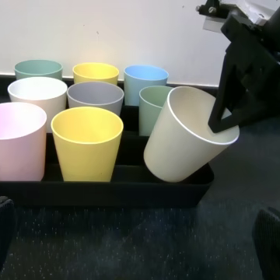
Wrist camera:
the yellow cup at (85, 143) camera range:
25.5cm
left or right from the gripper to the yellow cup at (85, 143):
left
fingertip-to-black tray at (88, 193) distance:
19.3cm
